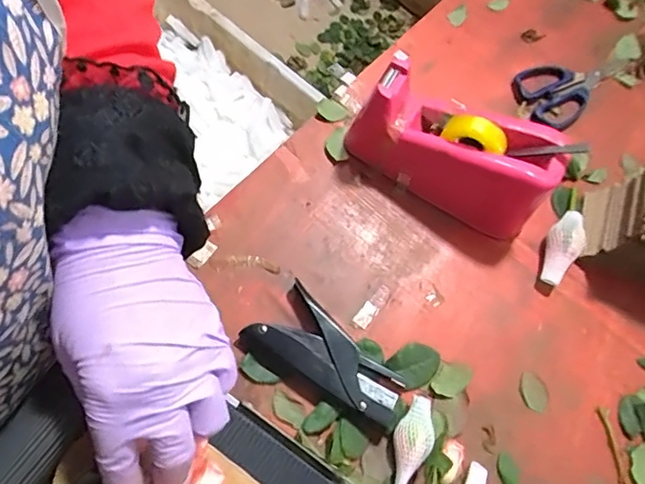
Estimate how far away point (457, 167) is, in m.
0.47
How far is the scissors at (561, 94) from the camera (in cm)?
61.7
